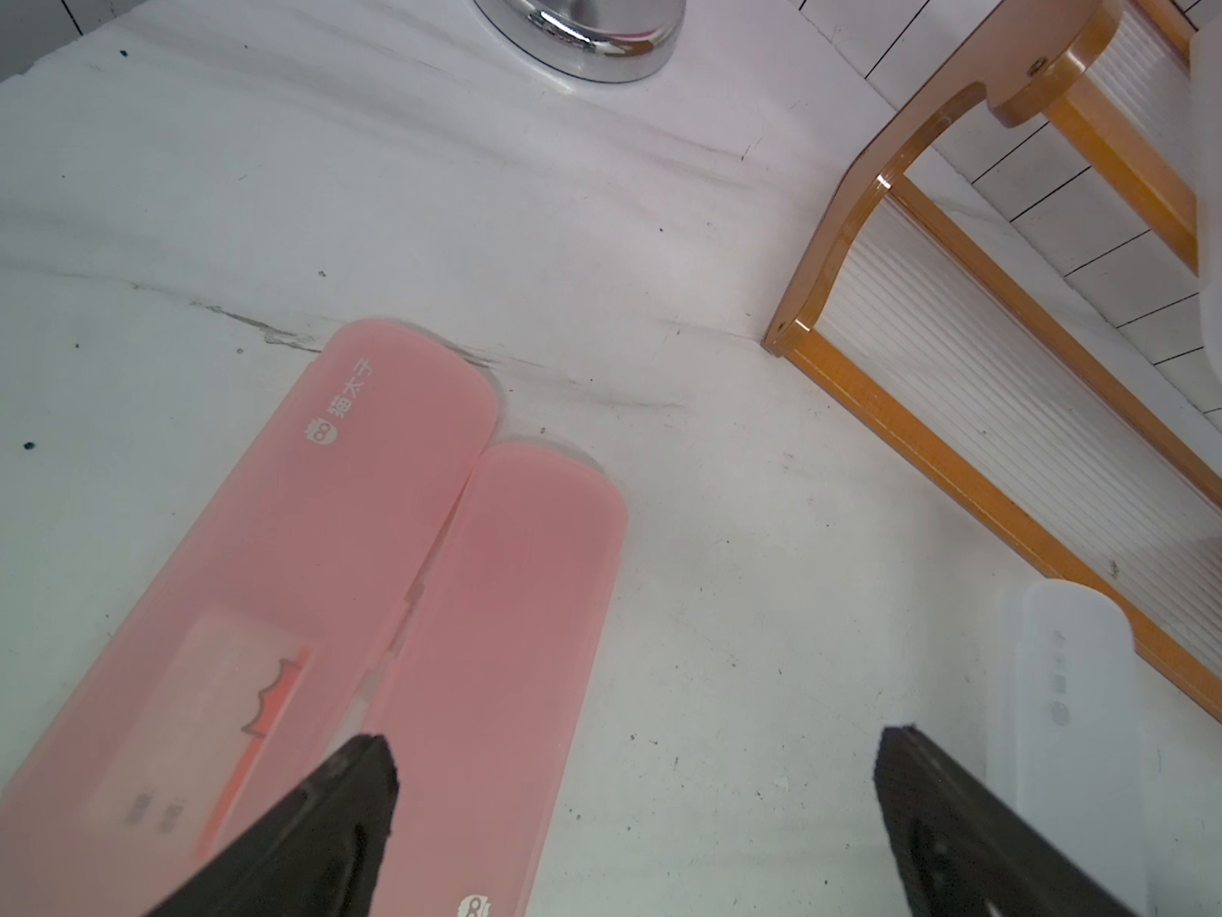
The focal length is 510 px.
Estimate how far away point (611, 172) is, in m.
0.299
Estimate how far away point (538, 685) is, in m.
0.212
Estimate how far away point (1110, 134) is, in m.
0.194
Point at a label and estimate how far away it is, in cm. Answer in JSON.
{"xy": [179, 769], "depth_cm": 16.5}
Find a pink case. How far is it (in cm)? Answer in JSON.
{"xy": [200, 717], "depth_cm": 16.9}
